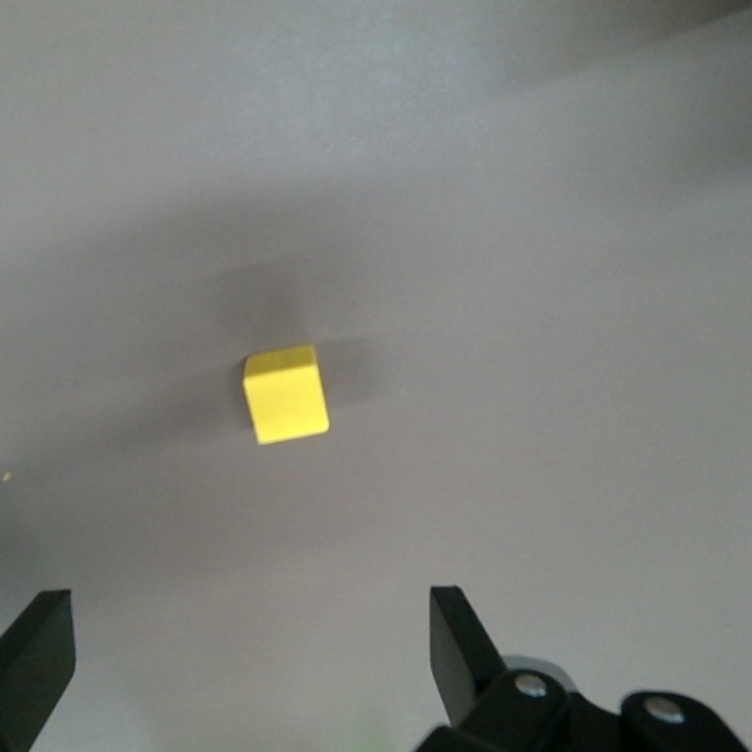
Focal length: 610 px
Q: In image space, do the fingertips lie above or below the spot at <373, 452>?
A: below
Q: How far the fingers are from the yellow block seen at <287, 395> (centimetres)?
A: around 24.7 centimetres
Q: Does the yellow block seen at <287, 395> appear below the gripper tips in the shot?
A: no
